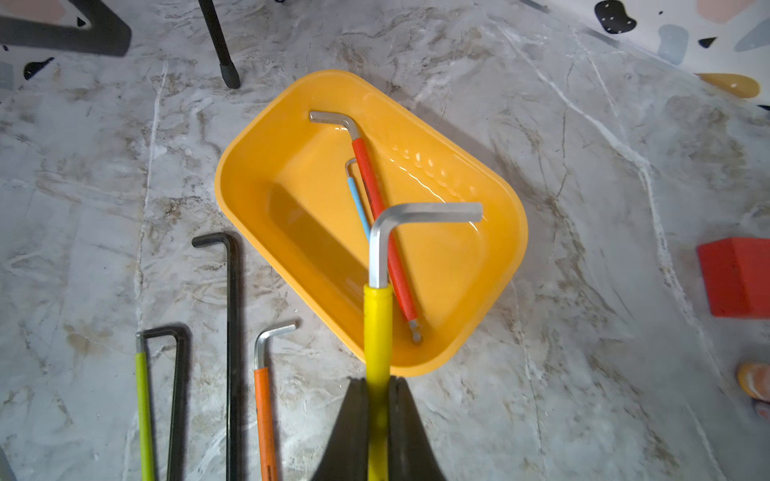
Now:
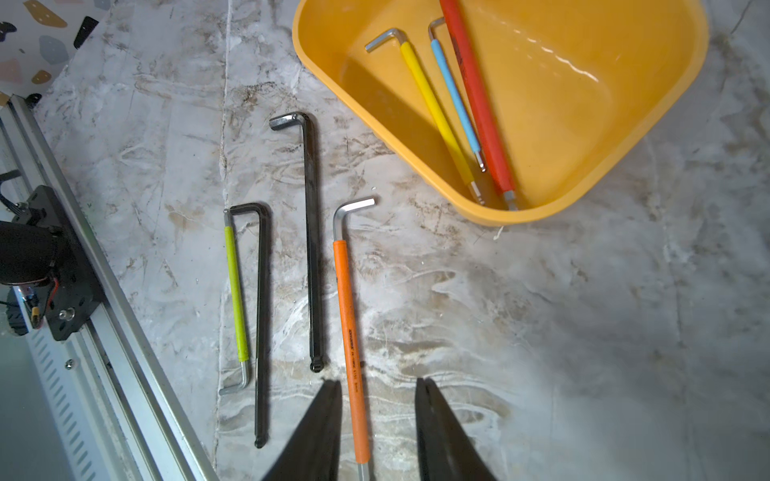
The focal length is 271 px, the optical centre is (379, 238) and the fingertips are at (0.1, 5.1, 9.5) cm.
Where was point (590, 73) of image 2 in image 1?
[470, 222]
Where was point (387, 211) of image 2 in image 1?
[308, 334]
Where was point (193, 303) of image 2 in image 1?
[91, 443]
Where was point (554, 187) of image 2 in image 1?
[447, 315]
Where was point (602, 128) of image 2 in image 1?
[478, 267]
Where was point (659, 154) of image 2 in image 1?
[518, 288]
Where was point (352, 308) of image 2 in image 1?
[272, 439]
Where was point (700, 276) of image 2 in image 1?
[550, 391]
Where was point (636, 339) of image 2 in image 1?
[510, 449]
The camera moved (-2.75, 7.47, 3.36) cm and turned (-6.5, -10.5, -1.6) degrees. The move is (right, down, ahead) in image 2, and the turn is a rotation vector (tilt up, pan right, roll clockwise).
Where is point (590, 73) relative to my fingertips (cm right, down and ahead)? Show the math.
Match in image 1: (470, 222)
Lens distortion: small, but non-square pixels can throw off triangulation
Depth by eye ≈ 20.5 cm
Right of the camera ≈ 16.0 cm
Down from the camera ≈ -11.7 cm
Offset = (right, down, depth) − fingertips = (16.0, -11.7, 20.5) − (0.1, 5.1, 9.5) = (15.9, -16.8, 11.0) cm
Between the fingers? no
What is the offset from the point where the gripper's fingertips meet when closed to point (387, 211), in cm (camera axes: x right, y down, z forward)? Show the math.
Match in image 1: (308, 334)
Lens distortion: small, but non-square pixels can throw off triangulation
Depth by eye ≈ 23.5 cm
Right of the camera = (x − centre x) × depth / focal length = (387 − 379) × 23.5 / 271 = 0.7 cm
Down from the camera = (y − centre y) × depth / focal length = (211 − 238) × 23.5 / 271 = -2.3 cm
Offset = (right, down, depth) − fingertips = (0.7, -2.3, 23.5) − (0.1, 5.1, 9.5) = (0.6, -7.4, 14.0) cm
Between the fingers? no
